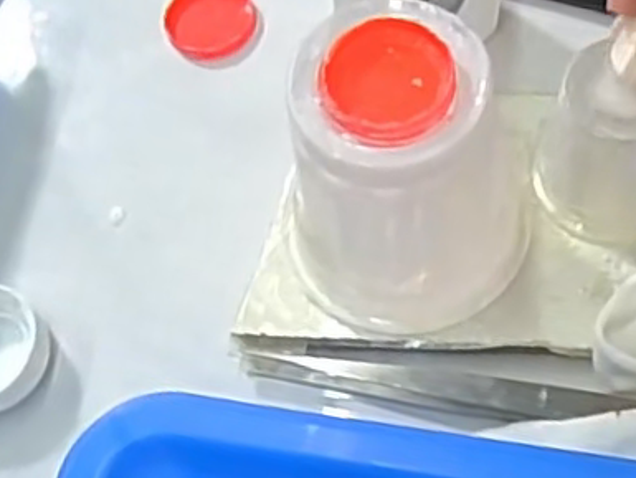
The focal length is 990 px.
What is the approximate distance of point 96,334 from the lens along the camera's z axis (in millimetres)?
252

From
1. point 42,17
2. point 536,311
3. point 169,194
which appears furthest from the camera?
point 42,17

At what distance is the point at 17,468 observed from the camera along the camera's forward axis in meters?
0.24

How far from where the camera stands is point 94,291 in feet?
0.84

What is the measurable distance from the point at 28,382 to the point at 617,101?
15.3cm

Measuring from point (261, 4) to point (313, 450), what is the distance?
0.466ft

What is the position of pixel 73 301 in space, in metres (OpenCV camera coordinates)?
(-0.062, 0.016, 0.257)

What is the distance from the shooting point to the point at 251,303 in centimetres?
24.0

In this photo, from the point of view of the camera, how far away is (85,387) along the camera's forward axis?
9.68 inches

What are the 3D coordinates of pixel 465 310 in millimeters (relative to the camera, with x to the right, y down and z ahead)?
(34, 16, 227)

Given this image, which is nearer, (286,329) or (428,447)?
(428,447)

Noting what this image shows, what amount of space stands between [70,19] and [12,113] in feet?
0.11

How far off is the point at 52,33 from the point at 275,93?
0.07 m

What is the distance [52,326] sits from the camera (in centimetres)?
25.6

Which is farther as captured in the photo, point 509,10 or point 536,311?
point 509,10

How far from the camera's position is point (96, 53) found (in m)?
0.29

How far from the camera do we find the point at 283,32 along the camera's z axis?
28.7 cm

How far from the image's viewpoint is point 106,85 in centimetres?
28.8

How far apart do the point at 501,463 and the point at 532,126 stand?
92 mm

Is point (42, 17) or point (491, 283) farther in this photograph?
point (42, 17)

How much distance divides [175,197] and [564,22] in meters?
0.12

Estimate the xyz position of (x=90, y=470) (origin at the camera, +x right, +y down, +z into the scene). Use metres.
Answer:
(-0.047, 0.048, 0.211)

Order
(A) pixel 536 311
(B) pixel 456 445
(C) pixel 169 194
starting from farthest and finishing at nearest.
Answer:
(C) pixel 169 194 → (A) pixel 536 311 → (B) pixel 456 445
